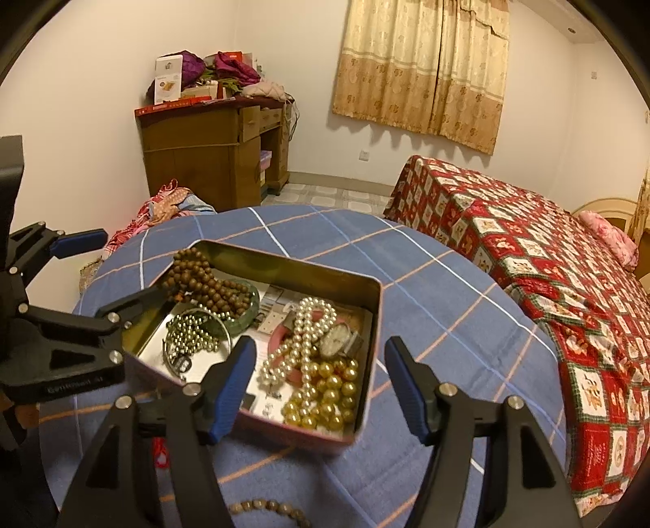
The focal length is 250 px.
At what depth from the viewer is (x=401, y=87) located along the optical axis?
1481mm

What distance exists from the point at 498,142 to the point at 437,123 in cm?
69.0

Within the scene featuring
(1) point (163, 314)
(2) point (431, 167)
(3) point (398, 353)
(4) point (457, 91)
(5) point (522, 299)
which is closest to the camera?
(3) point (398, 353)

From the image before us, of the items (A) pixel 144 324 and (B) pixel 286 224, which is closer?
(A) pixel 144 324

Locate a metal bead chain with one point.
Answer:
[191, 337]

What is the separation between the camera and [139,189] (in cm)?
102.7

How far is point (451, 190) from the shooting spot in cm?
71.3

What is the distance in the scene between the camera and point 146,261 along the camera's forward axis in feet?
0.88

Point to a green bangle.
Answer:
[250, 305]

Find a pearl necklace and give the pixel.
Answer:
[309, 329]

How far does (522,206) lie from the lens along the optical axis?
0.79 metres

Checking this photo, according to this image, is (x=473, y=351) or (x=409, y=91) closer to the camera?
(x=473, y=351)

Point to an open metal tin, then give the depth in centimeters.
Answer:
(293, 264), 23.9 centimeters

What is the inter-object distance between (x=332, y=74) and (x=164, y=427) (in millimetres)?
2267

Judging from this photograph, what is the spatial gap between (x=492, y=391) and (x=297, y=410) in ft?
0.60

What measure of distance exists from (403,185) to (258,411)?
1.45 m

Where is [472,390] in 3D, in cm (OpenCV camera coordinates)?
(14.4, 10.6, 18.1)

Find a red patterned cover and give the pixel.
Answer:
(549, 264)

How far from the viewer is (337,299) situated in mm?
254

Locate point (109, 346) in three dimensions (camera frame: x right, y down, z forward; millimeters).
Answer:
(-106, 36, 91)

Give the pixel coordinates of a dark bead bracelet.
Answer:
(263,504)

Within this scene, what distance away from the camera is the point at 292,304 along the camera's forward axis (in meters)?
0.25

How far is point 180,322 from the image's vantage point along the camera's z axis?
0.20m
